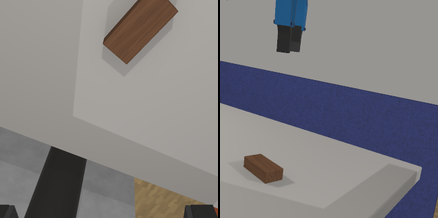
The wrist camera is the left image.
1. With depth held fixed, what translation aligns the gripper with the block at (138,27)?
1.7 centimetres right, then 2.8 centimetres up.
